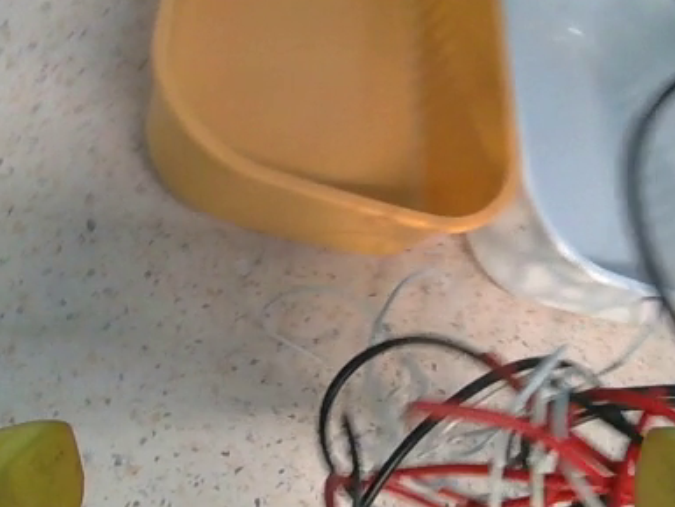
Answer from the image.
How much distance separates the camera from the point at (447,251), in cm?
Around 35.0 cm.
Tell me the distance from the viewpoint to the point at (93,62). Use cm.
It's about 29.6 cm away.
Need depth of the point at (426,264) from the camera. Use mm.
341 mm.
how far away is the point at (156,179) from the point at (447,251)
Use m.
The distance is about 0.149 m.
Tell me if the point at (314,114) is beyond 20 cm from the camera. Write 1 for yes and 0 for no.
1
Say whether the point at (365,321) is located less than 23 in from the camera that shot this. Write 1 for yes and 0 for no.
1
